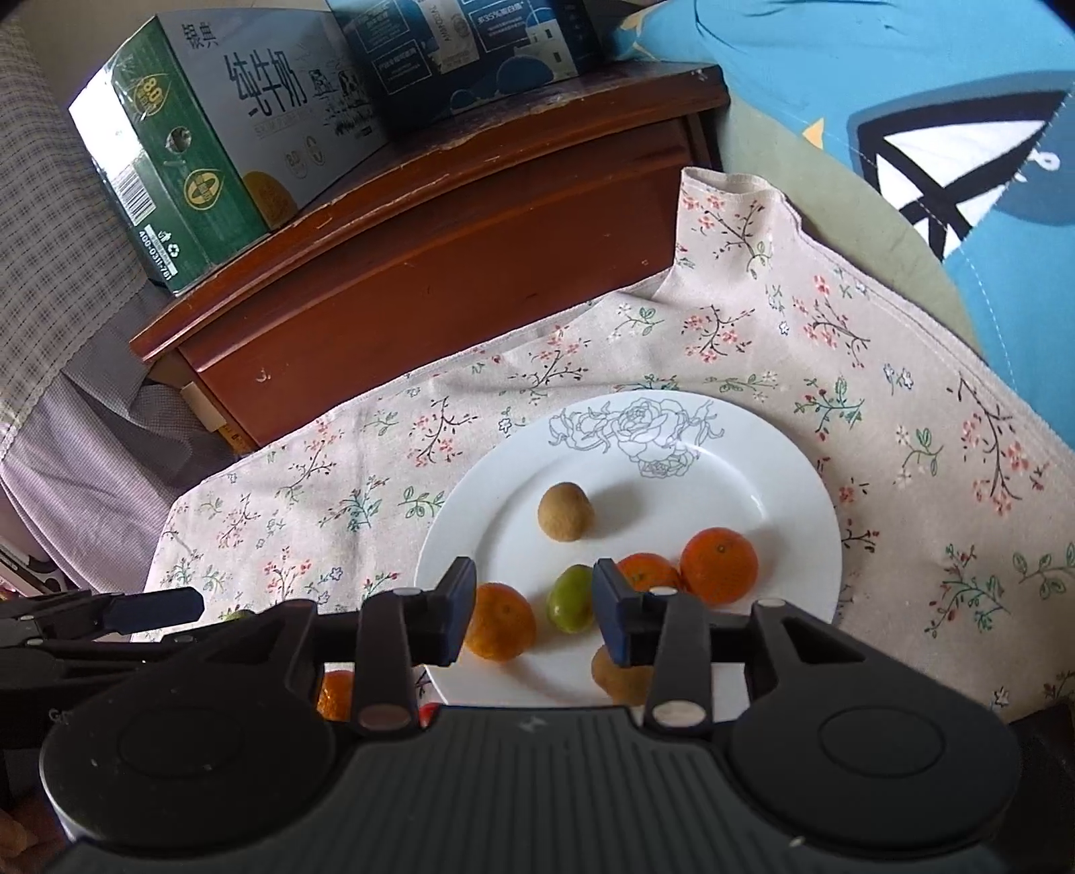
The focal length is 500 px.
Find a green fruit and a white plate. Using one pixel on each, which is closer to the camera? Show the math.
Green fruit: pixel (569, 605), depth ≈ 20.2 cm
White plate: pixel (666, 465), depth ≈ 25.3 cm
Depths: 20.2 < 25.3
Closer: green fruit
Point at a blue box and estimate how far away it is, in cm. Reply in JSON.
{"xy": [431, 59], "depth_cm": 39.4}
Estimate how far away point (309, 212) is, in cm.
27.5
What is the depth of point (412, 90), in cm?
42.9
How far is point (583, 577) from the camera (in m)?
0.207
